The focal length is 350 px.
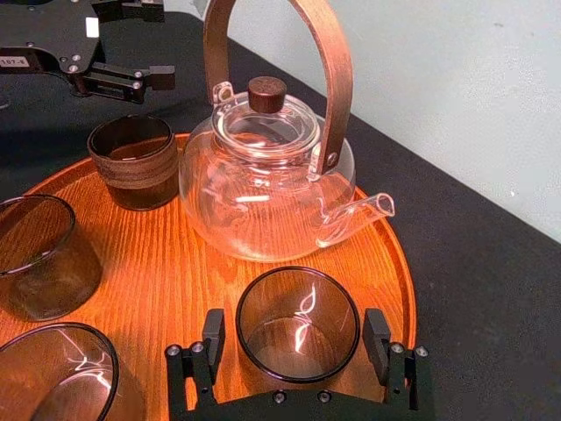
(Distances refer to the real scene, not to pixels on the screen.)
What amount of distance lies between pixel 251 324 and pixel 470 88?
0.302 metres

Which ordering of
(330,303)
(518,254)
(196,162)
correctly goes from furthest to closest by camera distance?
(518,254) → (196,162) → (330,303)

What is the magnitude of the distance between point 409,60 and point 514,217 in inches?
7.73

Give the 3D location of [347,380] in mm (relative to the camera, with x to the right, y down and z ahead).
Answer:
(41, 104, 217)

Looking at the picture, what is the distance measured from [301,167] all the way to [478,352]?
0.178 m

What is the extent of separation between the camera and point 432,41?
0.345 meters

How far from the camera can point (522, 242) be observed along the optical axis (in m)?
0.314

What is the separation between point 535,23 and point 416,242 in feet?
0.649

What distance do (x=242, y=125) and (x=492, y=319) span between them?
23.4 centimetres

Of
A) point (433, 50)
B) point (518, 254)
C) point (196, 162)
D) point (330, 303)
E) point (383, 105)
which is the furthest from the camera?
point (383, 105)

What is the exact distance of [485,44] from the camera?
307mm

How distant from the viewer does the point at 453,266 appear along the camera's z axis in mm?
291

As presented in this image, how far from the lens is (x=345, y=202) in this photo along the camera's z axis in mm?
256

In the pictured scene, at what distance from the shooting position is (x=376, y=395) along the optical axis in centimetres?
21.2

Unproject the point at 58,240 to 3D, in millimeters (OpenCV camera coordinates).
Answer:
(-179, 20, 273)

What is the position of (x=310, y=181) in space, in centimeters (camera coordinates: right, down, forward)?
(1.9, -2.4, 23.5)

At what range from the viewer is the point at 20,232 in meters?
0.248

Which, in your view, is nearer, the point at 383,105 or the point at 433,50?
the point at 433,50

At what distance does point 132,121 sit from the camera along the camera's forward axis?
0.315 meters

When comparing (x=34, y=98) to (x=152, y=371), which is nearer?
(x=152, y=371)

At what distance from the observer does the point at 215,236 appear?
0.852 feet

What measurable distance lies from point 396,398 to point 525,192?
283 mm
